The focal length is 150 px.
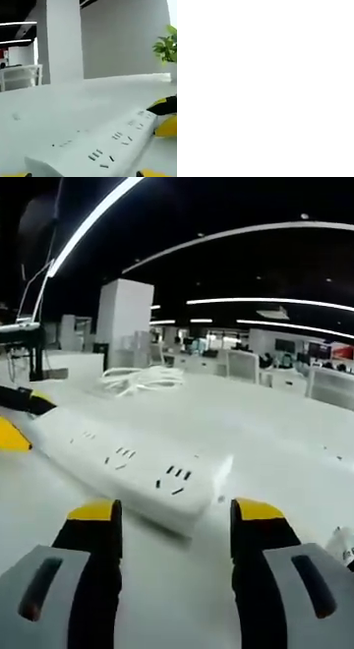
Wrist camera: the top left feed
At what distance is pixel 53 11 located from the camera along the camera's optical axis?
2514 millimetres

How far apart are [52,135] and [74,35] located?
2.811 meters

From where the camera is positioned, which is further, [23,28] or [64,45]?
[23,28]

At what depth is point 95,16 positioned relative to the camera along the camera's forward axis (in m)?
3.248

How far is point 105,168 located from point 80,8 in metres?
4.104

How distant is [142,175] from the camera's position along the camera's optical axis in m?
0.087

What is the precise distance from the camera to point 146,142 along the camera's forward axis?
0.194m

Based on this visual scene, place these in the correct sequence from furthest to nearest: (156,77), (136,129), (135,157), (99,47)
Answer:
(99,47)
(156,77)
(136,129)
(135,157)

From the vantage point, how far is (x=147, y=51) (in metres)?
2.361

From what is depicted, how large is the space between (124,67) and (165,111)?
104.18 inches

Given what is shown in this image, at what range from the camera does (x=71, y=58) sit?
2823 mm

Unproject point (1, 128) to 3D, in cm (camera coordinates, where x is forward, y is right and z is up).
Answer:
(26.5, -18.0, -7.9)

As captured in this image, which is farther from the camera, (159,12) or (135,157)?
(159,12)

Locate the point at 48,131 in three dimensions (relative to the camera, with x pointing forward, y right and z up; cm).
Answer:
(25.2, -7.2, -7.6)

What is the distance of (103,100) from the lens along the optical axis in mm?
455

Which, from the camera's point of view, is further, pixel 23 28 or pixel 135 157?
pixel 23 28

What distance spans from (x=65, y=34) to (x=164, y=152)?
2.815m

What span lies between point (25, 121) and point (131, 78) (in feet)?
2.693

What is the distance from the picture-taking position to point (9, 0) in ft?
9.678

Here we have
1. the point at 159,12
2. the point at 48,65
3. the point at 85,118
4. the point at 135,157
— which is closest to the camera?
the point at 135,157

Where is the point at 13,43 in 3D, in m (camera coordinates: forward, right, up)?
(4.899, -2.708, 1.714)

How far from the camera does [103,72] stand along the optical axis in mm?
3298

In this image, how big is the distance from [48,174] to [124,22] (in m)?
2.954
